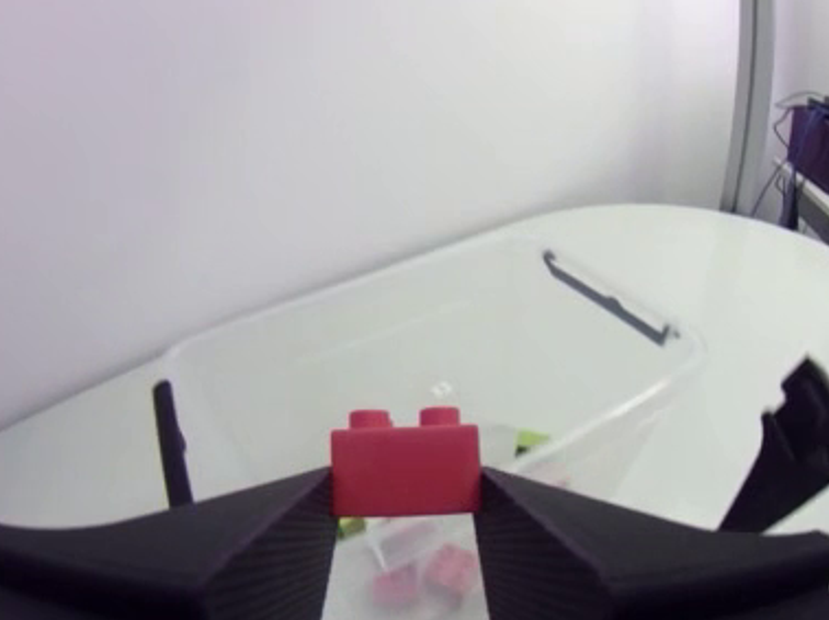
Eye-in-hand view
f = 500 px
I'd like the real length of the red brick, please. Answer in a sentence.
The longest side of the red brick is approximately 3.2 centimetres.
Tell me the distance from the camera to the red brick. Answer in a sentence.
From the viewpoint of this photo, the red brick is 10.4 centimetres away.
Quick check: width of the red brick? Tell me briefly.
The width of the red brick is 1.9 centimetres.
